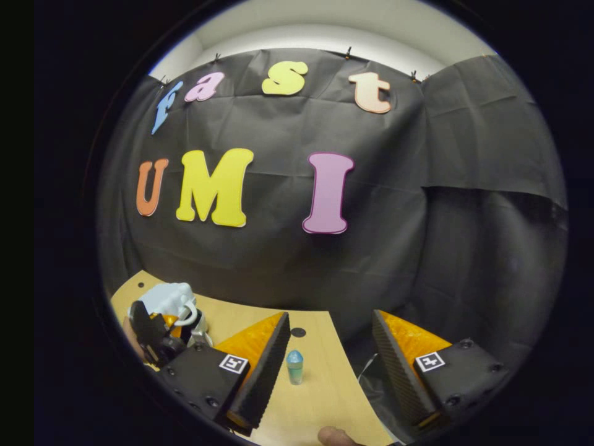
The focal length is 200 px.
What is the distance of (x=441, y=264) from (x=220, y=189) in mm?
885

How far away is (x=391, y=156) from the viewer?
666 mm

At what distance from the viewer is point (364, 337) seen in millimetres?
721

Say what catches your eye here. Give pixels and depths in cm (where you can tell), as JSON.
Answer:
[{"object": "table", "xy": [319, 396]}, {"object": "suitcase", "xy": [171, 300]}, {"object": "teal tube", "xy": [295, 366], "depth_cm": 29.9}]

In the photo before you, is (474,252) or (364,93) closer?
(474,252)

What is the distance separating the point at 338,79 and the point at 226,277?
3.545 ft

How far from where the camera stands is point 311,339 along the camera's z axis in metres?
0.518

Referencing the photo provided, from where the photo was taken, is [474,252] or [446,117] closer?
[474,252]

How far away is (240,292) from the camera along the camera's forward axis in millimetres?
699

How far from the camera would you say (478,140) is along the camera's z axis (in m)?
0.411

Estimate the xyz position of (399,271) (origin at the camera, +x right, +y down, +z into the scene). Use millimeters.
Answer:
(406, 225, 686)

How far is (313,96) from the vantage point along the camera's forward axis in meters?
0.661

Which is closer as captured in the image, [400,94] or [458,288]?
[458,288]

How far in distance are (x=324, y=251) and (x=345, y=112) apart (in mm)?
628

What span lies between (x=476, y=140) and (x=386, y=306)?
86.8cm

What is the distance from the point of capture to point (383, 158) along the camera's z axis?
658mm

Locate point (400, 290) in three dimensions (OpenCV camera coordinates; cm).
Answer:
(42.9, 32.9, 69.9)

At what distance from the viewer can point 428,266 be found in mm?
635
